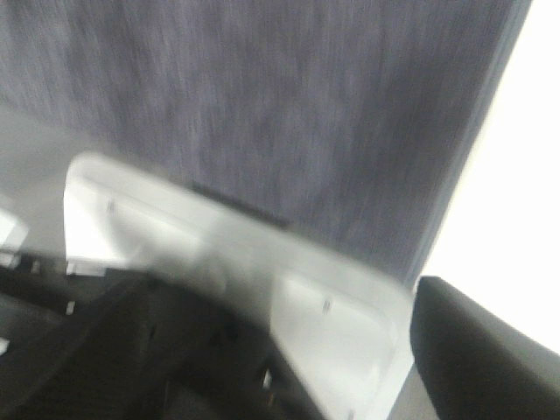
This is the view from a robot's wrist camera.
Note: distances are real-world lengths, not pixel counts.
**Can you measure point [539, 318] to point [407, 80]?**
0.120 metres.

**How much distance separates the camera from point [422, 26]?**
0.161 metres.

**I want to know how far point [539, 318] is from the camera.**
0.194 metres.

**Check whether the distance from the camera to point [407, 80] is below 0.4 metres. Write 1 for yes and 0 for no.**
1

**Find the depth of point [515, 122].**
0.163 metres.

**camera distance: point [476, 120] less than point [70, 101]? Write 1 for yes and 0 for no.**
1

**How much distance lies between point [422, 26] and point [391, 167], point to point?**
0.058 metres.

